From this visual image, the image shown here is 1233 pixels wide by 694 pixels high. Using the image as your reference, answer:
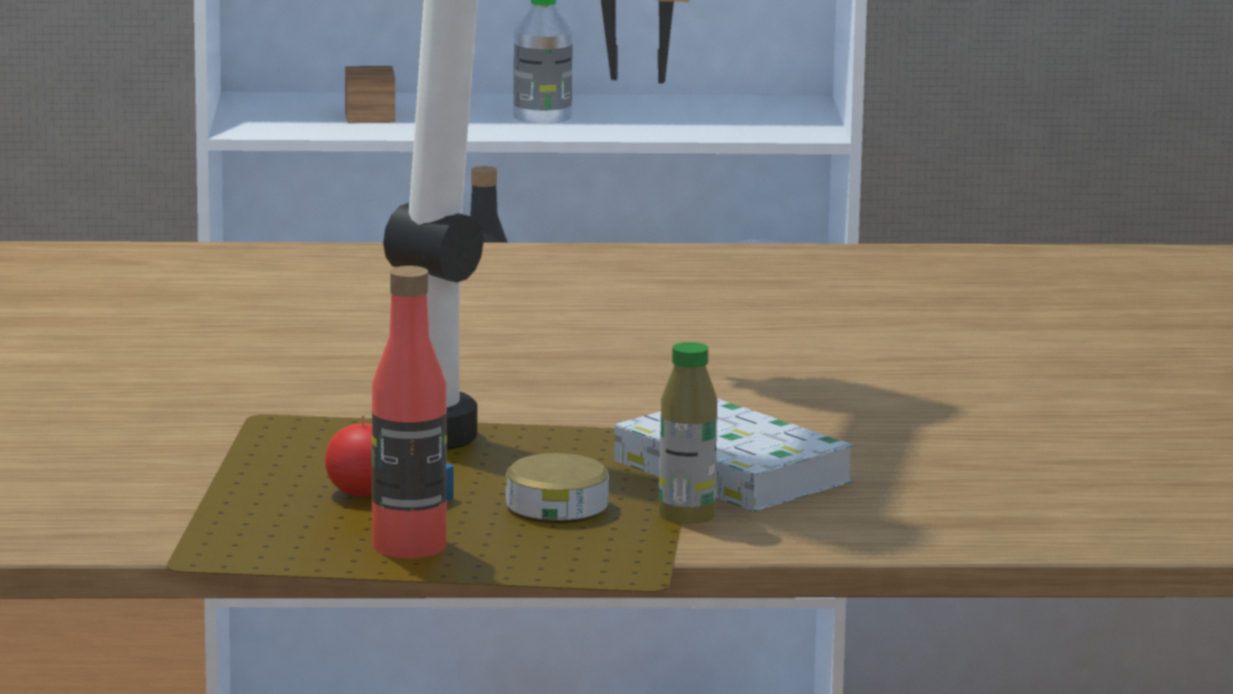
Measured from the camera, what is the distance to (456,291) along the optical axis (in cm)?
336.1

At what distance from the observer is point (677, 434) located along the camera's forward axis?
3188 millimetres

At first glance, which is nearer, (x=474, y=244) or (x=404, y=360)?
(x=404, y=360)

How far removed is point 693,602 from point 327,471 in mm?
1386

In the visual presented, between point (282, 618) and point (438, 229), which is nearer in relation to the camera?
point (438, 229)

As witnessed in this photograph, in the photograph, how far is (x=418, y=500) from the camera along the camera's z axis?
3.11 meters

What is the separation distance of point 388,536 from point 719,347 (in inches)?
25.55

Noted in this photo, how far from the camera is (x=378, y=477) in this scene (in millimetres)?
3114

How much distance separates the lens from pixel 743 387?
3567mm

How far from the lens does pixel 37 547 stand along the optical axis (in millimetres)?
3137

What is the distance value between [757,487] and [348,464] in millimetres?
341

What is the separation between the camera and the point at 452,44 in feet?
10.83

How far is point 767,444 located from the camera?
3.30 m

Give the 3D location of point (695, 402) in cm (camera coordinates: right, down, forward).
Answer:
(6.5, 4.5, 318.0)

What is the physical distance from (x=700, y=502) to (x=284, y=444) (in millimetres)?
405

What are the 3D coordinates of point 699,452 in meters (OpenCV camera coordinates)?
(0.068, 0.087, 3.192)

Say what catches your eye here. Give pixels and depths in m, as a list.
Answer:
- can (557, 488): 3.193 m

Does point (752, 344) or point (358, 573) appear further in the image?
point (752, 344)
